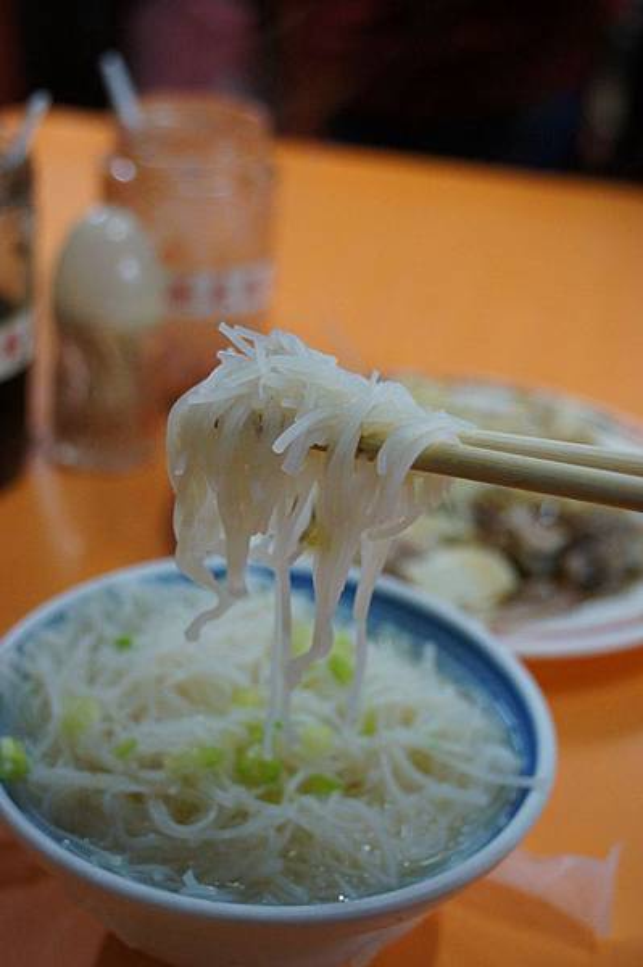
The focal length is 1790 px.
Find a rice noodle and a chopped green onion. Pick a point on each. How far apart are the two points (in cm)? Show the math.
Rice noodle: at (297, 484), depth ≈ 46.8 cm
Chopped green onion: at (194, 761), depth ≈ 48.4 cm
Gap across the image ≈ 8.0 cm
Depth gap = 48.4 - 46.8 = 1.6 cm
Total distance = √(gap across the image² + depth gap²) = √(8.0² + 1.6²) = 8.2 cm
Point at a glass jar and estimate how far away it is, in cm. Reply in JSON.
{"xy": [200, 221], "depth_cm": 70.4}
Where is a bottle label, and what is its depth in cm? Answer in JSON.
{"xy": [221, 292], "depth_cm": 70.2}
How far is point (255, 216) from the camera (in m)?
0.713
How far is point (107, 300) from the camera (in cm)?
65.1
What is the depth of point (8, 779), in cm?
47.5
